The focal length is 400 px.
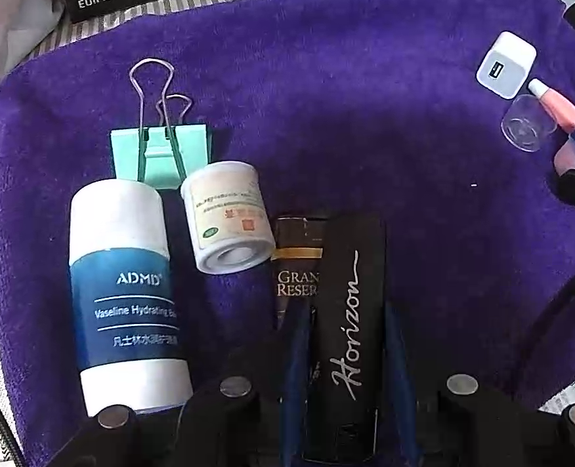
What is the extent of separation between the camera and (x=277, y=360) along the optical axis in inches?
3.63

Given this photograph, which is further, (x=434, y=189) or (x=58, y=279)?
(x=434, y=189)

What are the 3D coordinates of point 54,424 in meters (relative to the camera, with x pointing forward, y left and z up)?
(0.100, 0.074, -0.059)

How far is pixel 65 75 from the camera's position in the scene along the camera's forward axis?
0.159 m

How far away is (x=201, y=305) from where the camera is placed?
14.5 cm

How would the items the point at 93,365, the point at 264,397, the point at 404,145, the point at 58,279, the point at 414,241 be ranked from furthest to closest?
the point at 404,145
the point at 414,241
the point at 58,279
the point at 93,365
the point at 264,397

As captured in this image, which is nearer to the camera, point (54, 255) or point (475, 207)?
point (54, 255)

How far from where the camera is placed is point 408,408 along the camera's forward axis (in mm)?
78

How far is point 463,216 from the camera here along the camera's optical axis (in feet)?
0.543

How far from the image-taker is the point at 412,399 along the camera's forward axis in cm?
7.8

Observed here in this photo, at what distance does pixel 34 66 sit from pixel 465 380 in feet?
0.687

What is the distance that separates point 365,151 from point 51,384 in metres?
0.158

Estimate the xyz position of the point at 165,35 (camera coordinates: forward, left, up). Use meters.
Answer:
(0.170, 0.061, 0.092)

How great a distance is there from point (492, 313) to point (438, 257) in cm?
3.3

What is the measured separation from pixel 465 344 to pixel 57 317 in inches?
5.96

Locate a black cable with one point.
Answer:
(568, 290)

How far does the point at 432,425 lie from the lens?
71 mm

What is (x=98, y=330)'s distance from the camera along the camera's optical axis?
10.7 cm
